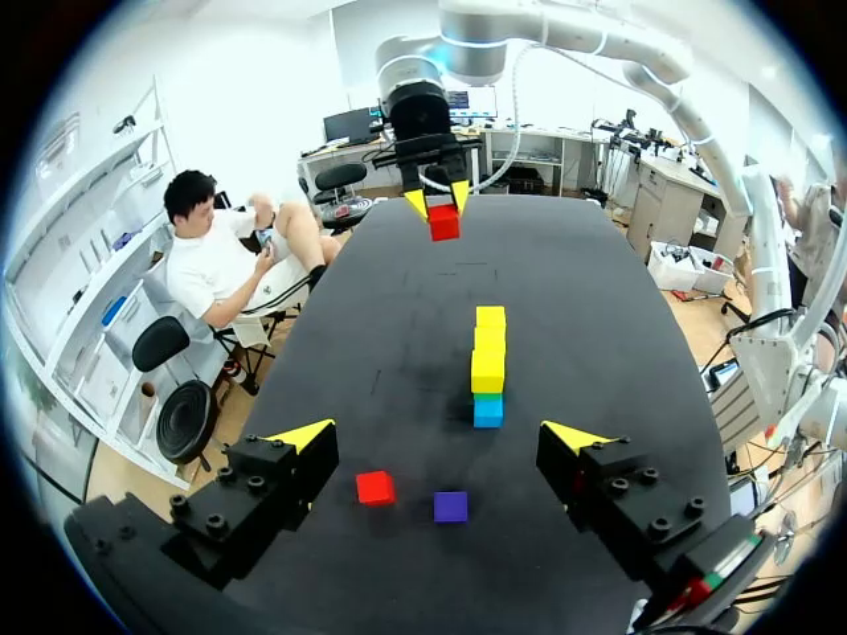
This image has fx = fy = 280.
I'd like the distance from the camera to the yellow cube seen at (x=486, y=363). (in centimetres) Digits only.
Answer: 25.4
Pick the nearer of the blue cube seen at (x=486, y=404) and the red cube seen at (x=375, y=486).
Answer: red cube
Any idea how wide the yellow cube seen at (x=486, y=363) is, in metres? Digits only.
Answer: 0.030
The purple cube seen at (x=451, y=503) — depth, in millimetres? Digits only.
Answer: 218
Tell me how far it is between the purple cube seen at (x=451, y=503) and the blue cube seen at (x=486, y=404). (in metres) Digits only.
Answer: 0.111
